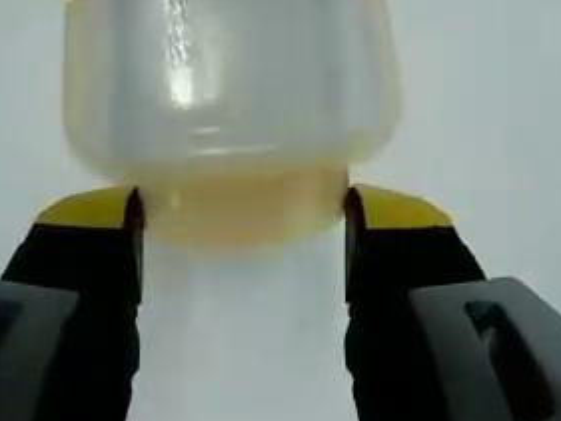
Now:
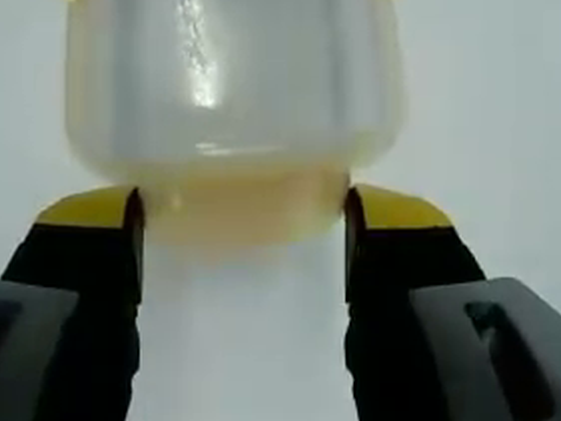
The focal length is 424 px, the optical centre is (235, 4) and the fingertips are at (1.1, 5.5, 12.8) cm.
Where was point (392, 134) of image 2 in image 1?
[388, 132]
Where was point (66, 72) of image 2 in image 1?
[64, 66]
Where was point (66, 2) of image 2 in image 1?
[64, 2]
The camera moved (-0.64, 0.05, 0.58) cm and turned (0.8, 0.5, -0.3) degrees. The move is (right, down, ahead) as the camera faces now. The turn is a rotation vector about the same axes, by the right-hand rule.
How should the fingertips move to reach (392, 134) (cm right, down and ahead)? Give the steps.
Match in image 1: (388, 132)
Lens distortion: too large to triangulate
Estimated depth ≈ 19.1 cm
Right of the camera ≈ 7.7 cm
Down from the camera ≈ 6.4 cm
From the fingertips = (right, down, depth) − fingertips = (7.7, 6.4, 19.1) − (1.1, 5.5, 12.8) = (6.6, 0.9, 6.3) cm
If I closed now, would that point be between the fingertips? no
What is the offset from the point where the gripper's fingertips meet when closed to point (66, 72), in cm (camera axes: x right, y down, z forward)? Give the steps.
Match in image 1: (64, 66)
Lens distortion: too large to triangulate
Estimated depth ≈ 19.0 cm
Right of the camera ≈ -8.1 cm
Down from the camera ≈ 3.3 cm
From the fingertips = (right, down, depth) − fingertips = (-8.1, 3.3, 19.0) − (1.1, 5.5, 12.8) = (-9.2, -2.2, 6.2) cm
If I closed now, would that point be between the fingertips? no
